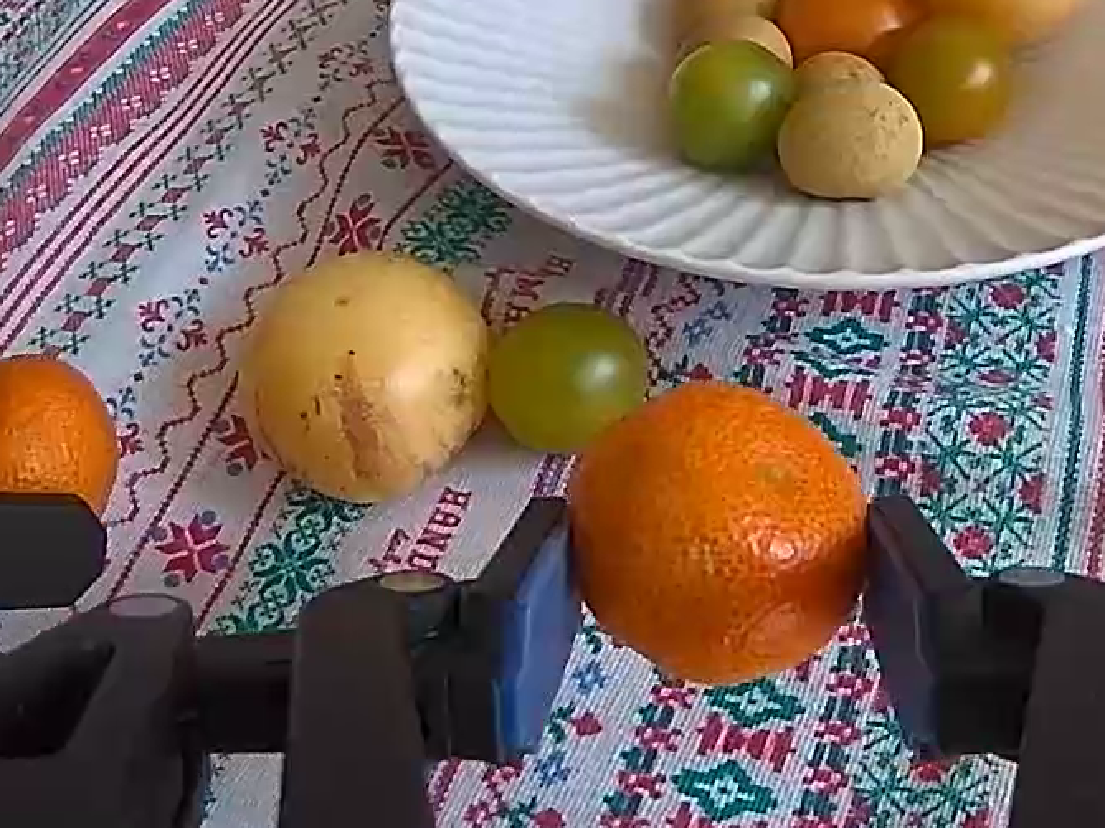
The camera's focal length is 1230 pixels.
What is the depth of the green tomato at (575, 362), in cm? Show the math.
Actual span ≈ 3.0 cm
Opposite edges: (497, 422), (625, 324)
Span in the image = √((625 − 497)² + (422 − 324)²) = 161 px
Distance from the camera = focal length × actual span ÷ span in the image = 1230 × 3.0 ÷ 161 = 22.9 cm
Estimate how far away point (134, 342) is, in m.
0.25
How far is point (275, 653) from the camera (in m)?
0.09
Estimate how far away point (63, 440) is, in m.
0.17
